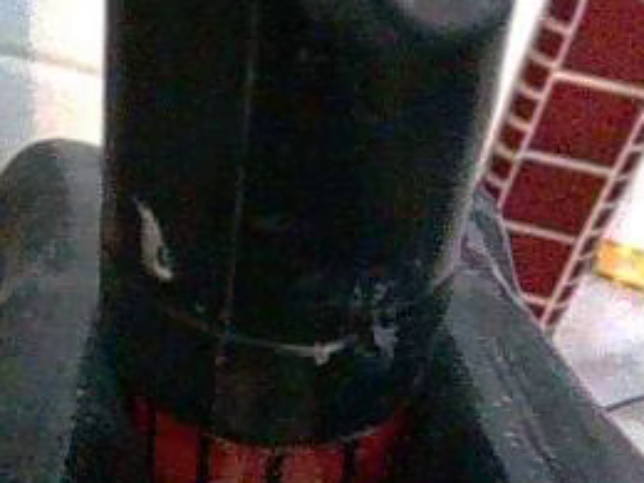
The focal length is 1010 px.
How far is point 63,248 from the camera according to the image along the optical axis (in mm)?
80

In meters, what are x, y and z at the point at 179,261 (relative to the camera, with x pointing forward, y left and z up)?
(0.061, 0.009, -0.001)

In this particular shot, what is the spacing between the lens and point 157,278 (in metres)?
0.063

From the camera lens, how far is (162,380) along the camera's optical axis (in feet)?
0.218

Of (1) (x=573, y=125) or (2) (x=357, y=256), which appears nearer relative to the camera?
(2) (x=357, y=256)

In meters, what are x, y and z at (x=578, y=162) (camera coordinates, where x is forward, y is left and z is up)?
(0.530, -0.127, 0.041)

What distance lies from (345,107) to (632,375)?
41.88 inches

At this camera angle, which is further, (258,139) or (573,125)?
(573,125)

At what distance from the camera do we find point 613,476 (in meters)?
0.067

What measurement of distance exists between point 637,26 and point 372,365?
446mm

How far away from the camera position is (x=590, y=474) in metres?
0.066

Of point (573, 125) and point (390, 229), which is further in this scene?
point (573, 125)

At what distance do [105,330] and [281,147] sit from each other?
0.072 ft

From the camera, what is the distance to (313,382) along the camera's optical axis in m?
0.065

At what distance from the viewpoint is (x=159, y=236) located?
2.41 inches

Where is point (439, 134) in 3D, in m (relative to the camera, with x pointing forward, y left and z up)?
(0.058, -0.006, 0.006)

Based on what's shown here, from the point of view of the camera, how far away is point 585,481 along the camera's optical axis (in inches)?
2.57

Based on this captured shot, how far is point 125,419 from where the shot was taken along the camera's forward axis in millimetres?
68
